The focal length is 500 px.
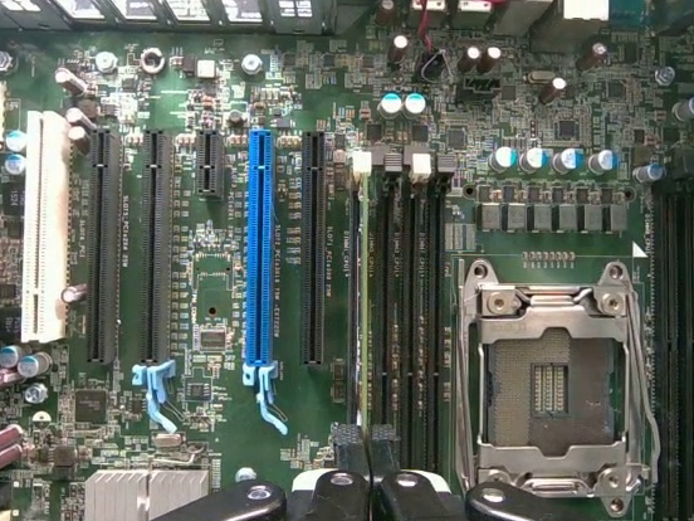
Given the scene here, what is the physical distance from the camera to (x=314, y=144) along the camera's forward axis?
191 millimetres

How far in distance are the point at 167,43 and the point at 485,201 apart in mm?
144

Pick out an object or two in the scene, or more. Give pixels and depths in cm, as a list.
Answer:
- CPU socket (550, 381): 19.8 cm

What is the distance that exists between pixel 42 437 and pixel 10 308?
0.052m

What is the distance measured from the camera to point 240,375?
195 mm

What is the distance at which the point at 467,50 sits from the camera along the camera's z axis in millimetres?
191

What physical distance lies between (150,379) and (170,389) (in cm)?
1.5

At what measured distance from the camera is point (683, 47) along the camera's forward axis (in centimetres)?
20.6

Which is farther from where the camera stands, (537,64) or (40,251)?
(537,64)

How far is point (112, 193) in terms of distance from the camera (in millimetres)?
189

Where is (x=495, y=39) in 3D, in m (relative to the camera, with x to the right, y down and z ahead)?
(0.061, -0.091, 0.202)

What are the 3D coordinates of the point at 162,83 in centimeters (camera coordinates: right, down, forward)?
(-7.4, -7.1, 19.6)

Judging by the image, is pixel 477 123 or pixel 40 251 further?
pixel 477 123

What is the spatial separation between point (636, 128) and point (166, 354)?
8.30 inches

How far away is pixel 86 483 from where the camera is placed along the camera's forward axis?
184 mm

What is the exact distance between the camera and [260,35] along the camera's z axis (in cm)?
19.9

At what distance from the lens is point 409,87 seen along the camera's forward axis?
0.659 feet
